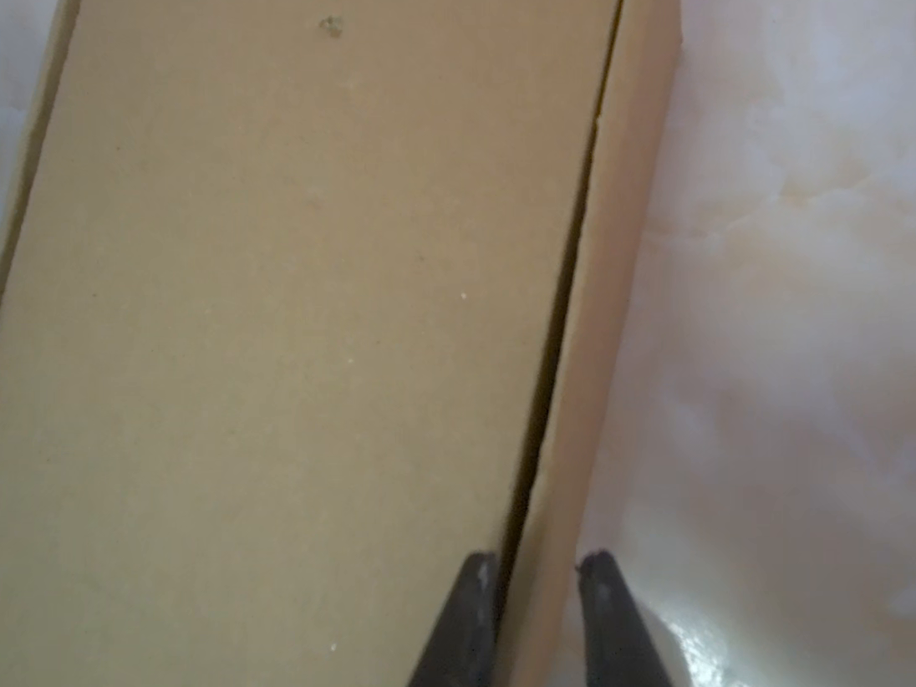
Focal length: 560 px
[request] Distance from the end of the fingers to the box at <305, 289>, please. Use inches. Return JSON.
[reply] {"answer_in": 2.7}
